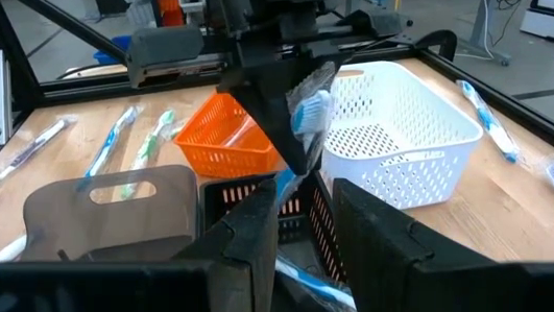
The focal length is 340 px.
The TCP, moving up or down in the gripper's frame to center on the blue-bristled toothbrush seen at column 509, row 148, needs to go 10.3 cm down.
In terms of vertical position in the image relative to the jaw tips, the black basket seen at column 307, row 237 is further down.
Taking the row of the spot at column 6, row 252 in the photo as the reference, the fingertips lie above it.
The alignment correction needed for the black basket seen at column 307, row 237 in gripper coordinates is 2.4 cm to the right and 14.9 cm down.
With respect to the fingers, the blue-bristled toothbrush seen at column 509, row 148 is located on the right.
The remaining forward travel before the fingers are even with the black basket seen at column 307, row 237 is 17.0 cm.
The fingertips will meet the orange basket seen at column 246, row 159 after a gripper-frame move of 3.7 cm to the left, 9.7 cm down and 23.5 cm forward.
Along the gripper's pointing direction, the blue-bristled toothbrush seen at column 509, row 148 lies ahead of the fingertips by 27.8 cm.
